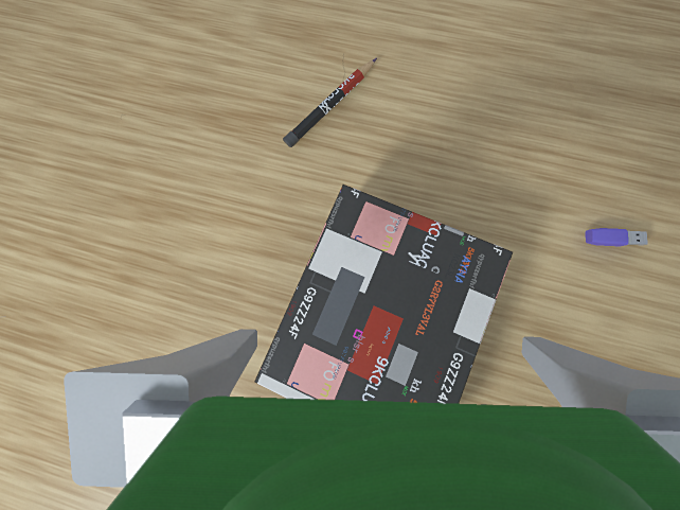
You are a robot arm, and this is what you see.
(1) The gripper needs to line up with the plug; what side-to-side move does that take? Roughly is fine.
Solution: Right: 15 centimetres
(2) Tell me which way, left or right, the TCP should go for the pencil.
Solution: Left
(3) What's the distance from my viewpoint to the plug? Roughly is fine.
Solution: 22 centimetres
(4) how much do i slide the jaws over and up or down so they're lined up on the spot at pixel (x=171, y=166)
Roughly is fine.
Solution: Left: 15 centimetres, up: 7 centimetres
(5) How far left or right of the fingertips is the spot at pixel (x=103, y=303)? Roughly is fine.
Solution: Left: 19 centimetres
(6) Given the gripper's current pointing direction, how far ahead of the fingertips is the pencil? Roughly is fine.
Solution: 12 centimetres
(7) How far forward until the jaws are level with the box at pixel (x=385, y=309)? Roughly is fine.
Solution: 5 centimetres
